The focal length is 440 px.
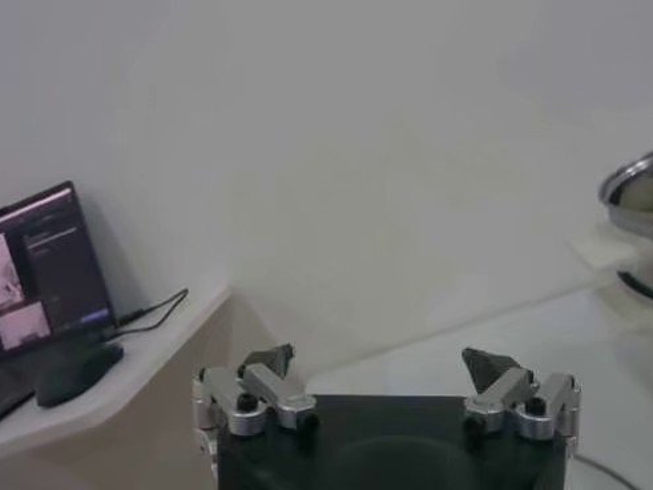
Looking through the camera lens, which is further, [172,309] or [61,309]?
[61,309]

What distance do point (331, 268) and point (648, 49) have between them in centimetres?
55.4

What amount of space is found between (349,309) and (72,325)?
454 mm

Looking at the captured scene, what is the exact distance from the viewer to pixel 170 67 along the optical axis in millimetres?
674

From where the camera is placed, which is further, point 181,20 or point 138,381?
point 181,20

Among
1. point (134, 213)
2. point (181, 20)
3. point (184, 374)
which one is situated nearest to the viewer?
point (181, 20)

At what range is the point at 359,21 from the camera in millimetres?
616

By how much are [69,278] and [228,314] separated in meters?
0.258

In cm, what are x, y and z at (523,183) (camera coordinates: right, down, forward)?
(29.7, -9.3, 63.6)

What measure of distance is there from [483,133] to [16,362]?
0.822 m

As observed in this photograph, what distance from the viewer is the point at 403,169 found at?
0.659 m

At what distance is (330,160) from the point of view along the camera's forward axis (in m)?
0.672

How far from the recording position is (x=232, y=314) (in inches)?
30.12

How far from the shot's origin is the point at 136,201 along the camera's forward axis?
739mm

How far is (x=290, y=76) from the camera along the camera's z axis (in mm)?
650

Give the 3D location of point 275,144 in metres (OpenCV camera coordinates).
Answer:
(-0.076, -0.153, 0.679)

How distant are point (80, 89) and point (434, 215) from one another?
22.84 inches

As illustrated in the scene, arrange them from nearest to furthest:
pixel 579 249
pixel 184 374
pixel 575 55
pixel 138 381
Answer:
pixel 579 249
pixel 138 381
pixel 575 55
pixel 184 374

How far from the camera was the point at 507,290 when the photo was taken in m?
0.679

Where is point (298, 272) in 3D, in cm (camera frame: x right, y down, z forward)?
(-4.4, 4.5, 72.6)

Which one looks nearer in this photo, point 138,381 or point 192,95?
point 138,381

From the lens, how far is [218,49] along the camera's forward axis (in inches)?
25.83

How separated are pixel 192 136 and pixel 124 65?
0.141 metres
